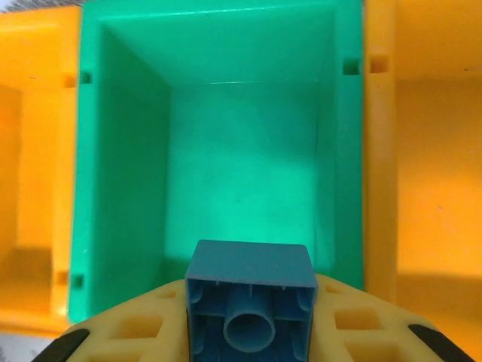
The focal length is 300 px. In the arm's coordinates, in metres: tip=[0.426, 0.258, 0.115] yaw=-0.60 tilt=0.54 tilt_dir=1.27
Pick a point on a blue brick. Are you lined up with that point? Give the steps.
Blue brick: at (250, 290)
Spot straight below the gripper: (246, 292)
Offset right in the image ≈ 0.005 m
Offset up in the image ≈ 0.008 m
Image right, in the arm's axes = (cos(yaw), sin(yaw)) = (cos(-0.60), sin(-0.60)) = (0.825, -0.565)
Image up, in the arm's axes = (-sin(yaw), cos(yaw)) = (0.565, 0.825)
Move = offset right * image right + offset up * image up = 0.005 * (0.825, -0.565) + 0.008 * (0.565, 0.825) = (0.009, 0.004) m
Target = tip + move = (0.426, 0.258) + (0.009, 0.004) = (0.435, 0.262) m
Distance to move = sqrt(0.009^2 + 0.004^2) = 0.010 m
Lined up (within 0.02 m)? 0.010 < 0.02, so yes
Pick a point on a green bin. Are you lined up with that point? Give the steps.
Green bin: at (120, 151)
Spot straight below the gripper: (246, 292)
Offset right in the image ≈ -0.068 m
Offset up in the image ≈ 0.055 m
Image right, in the arm's axes = (cos(yaw), sin(yaw)) = (cos(-0.60), sin(-0.60)) = (0.825, -0.565)
Image up, in the arm's axes = (-sin(yaw), cos(yaw)) = (0.565, 0.825)
Move = offset right * image right + offset up * image up = -0.068 * (0.825, -0.565) + 0.055 * (0.565, 0.825) = (-0.025, 0.084) m
Target = tip + move = (0.426, 0.258) + (-0.025, 0.084) = (0.401, 0.342) m
Distance to move = sqrt((-0.025)^2 + 0.084^2) = 0.088 m
Lined up (within 0.02 m)? 0.088 >= 0.02, so no
